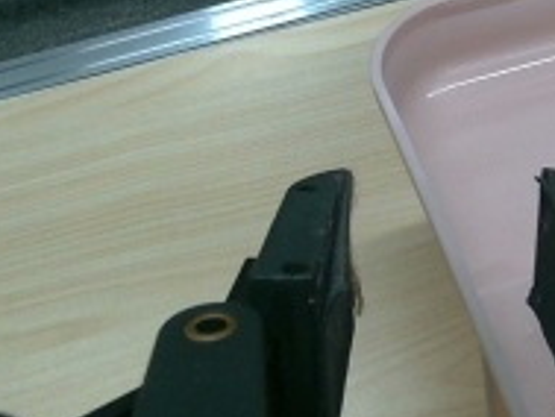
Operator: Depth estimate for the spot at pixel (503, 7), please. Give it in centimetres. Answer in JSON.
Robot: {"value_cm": 15.4}
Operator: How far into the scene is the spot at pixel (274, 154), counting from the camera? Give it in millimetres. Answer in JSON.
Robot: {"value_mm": 259}
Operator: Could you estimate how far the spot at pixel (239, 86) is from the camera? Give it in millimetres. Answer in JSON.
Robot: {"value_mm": 277}
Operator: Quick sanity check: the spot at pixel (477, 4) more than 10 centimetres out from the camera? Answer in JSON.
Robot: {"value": true}
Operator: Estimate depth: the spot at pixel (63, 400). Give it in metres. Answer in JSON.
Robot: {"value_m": 0.230}
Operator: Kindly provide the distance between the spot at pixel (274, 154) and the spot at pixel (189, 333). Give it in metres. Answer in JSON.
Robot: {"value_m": 0.190}
